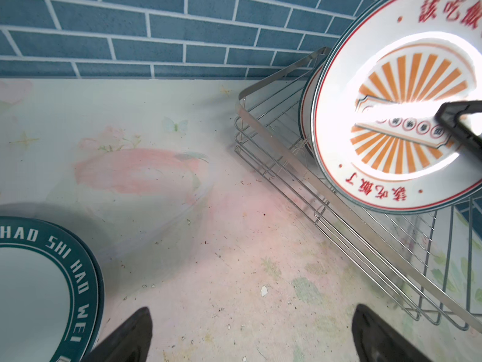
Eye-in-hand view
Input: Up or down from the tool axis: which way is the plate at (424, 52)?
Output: up
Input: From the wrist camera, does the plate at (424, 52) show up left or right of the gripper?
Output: right
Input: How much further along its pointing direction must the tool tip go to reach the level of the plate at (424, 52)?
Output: 13.7 centimeters
